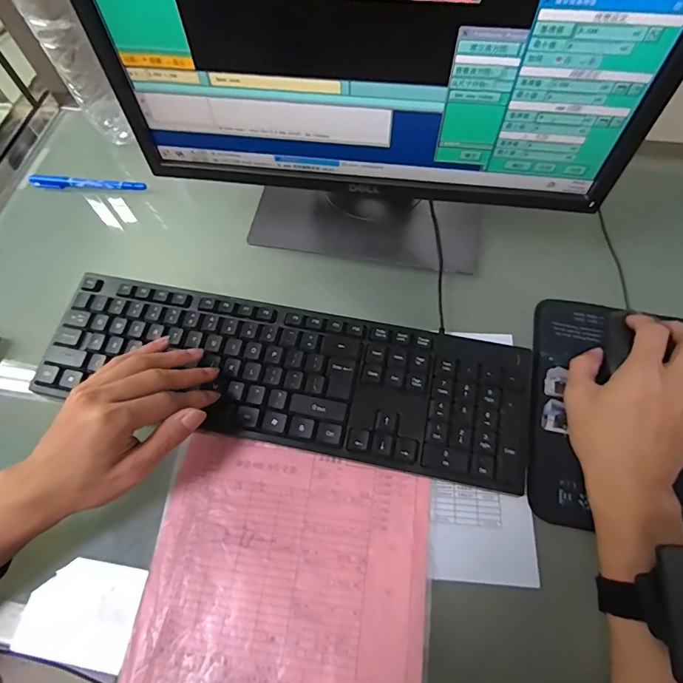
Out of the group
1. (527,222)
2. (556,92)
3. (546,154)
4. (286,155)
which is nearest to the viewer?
(556,92)

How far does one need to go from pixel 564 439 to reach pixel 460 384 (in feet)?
0.326

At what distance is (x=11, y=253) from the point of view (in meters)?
0.478

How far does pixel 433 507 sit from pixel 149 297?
12.57 inches

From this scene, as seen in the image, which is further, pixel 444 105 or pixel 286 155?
pixel 286 155

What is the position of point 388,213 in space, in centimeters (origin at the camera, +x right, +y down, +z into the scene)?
(5.1, -14.0, 46.7)

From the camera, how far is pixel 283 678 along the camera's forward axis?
0.971 ft

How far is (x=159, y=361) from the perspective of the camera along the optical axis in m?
0.337

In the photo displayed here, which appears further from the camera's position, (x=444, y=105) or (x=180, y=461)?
(x=180, y=461)

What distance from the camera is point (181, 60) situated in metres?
0.311

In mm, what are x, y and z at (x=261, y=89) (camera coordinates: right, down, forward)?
(-61, -191, 323)

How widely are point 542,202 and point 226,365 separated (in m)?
0.311

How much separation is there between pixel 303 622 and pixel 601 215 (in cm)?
48.9

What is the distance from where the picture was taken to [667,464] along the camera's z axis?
30.3 cm

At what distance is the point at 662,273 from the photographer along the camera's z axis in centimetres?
47.0

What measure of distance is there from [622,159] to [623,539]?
277mm

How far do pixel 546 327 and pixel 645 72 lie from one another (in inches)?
8.10

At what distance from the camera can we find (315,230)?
464mm

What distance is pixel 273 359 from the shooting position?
379 millimetres

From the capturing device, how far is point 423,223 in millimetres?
463

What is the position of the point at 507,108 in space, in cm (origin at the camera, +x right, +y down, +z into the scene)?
(12.0, -16.8, 30.8)

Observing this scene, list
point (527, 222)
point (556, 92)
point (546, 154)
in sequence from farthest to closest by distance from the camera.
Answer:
point (527, 222) → point (546, 154) → point (556, 92)

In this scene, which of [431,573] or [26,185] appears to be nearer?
[431,573]
